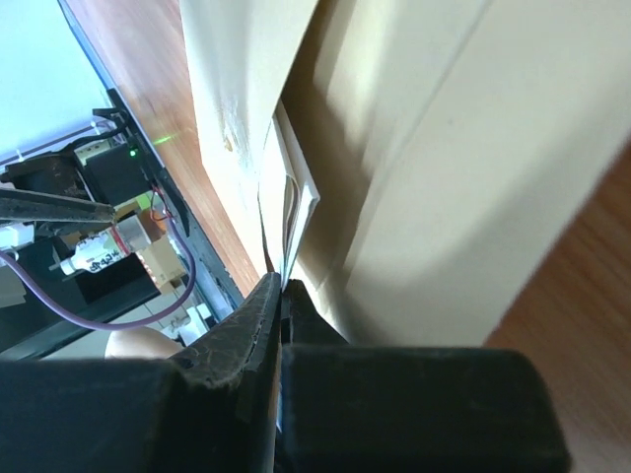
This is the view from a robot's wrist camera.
- Which is nearer to the camera, would you say: the spot at (543, 295) or the spot at (117, 135)? Tell me briefly.
- The spot at (543, 295).
- Find the depth of the spot at (28, 453). Tell me briefly.
- Maybe 2.9 cm.
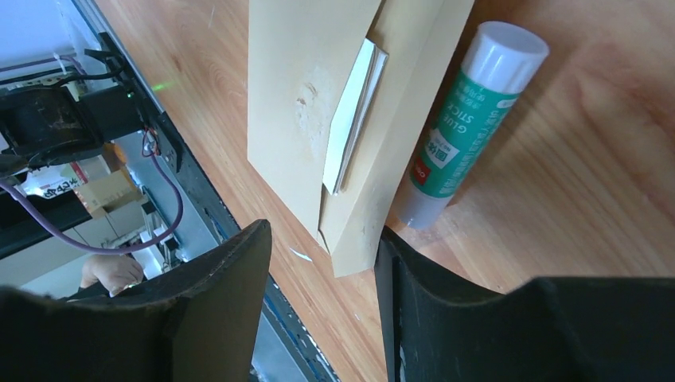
- Which is nearer to the camera, would you say: the spot at (179, 16) or the spot at (592, 235)? Tell me briefly.
- The spot at (592, 235).
- Find the depth of the spot at (406, 302). Tell me briefly.
- Maybe 7.7 cm.
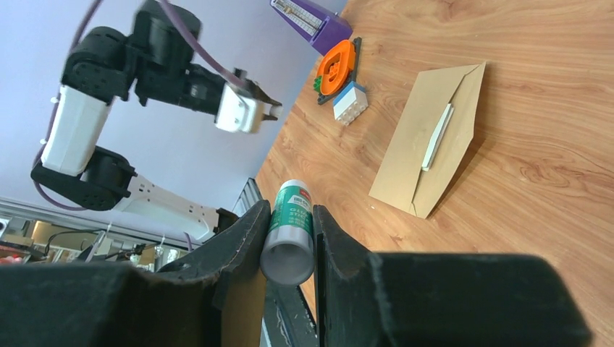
- Which is nearer to the camera, would you say: the spot at (465, 39) or the spot at (271, 264)? Tell me briefly.
- The spot at (271, 264).
- Find the depth of the spot at (216, 262). Tell me briefly.
- Maybe 7.9 cm.
